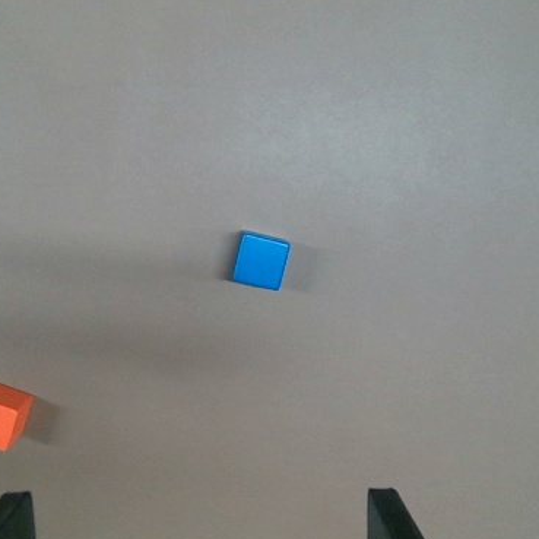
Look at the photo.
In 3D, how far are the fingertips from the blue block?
~0.422 m

